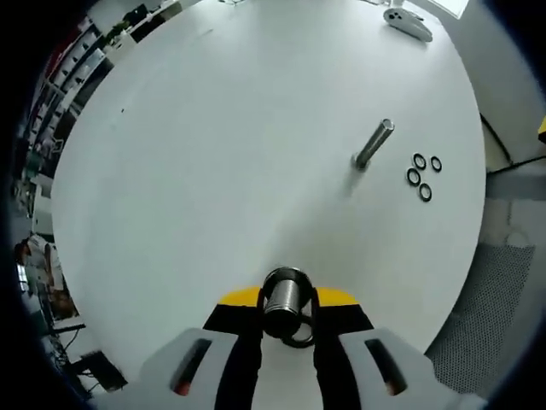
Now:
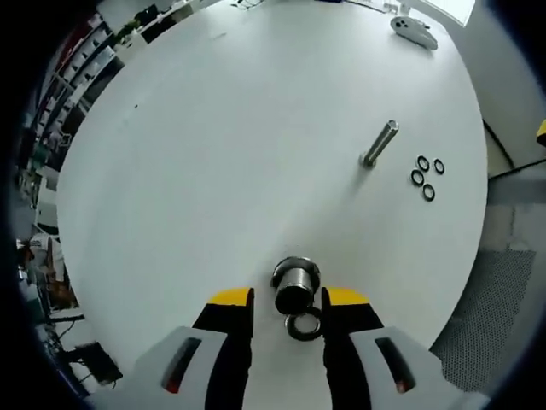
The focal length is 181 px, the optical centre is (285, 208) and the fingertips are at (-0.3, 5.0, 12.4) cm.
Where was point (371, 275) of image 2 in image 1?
[365, 276]
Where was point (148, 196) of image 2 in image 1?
[141, 201]
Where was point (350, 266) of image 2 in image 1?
[343, 268]
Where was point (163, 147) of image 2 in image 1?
[153, 149]
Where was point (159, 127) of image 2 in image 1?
[149, 128]
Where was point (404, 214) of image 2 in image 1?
[400, 216]
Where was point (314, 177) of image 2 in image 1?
[304, 180]
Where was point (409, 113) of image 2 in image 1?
[401, 106]
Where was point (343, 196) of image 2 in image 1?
[336, 197]
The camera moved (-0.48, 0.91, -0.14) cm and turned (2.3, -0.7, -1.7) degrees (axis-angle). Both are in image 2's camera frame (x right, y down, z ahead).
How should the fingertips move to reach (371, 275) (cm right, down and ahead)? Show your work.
Match in image 1: (365, 276)
Lens distortion: large, but it has little effect on this depth
With the camera's turn undone = (365, 276) rotated by (-2.3, 0.7, 1.7) degrees = (367, 287)
Shift in y = 287 - 275 = 12 px
Pixels from centre = 287 - 208 = 79 px
Depth = (focal length · move down - pixels from centre · move ahead) / shift = (181 · 0.91 - 79 · (-0.14)) / 12 = (164.71 - (-11.06)) / 12 = 175.77 / 12 = 14.6 cm
Right of the camera ≈ 8.0 cm
Down from the camera ≈ 6.2 cm
From the fingertips = (right, down, depth) - fingertips = (8.0, 6.2, 14.6) - (-0.3, 5.0, 12.4) = (8.3, 1.2, 2.2) cm
Between the fingers? no
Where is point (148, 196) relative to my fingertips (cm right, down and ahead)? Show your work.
Match in image 1: (141, 201)
Lens distortion: too large to triangulate
Depth ≈ 17.5 cm
Right of the camera ≈ -16.7 cm
Down from the camera ≈ -1.4 cm
From the fingertips = (right, down, depth) - fingertips = (-16.7, -1.4, 17.5) - (-0.3, 5.0, 12.4) = (-16.4, -6.4, 5.1) cm
Between the fingers? no
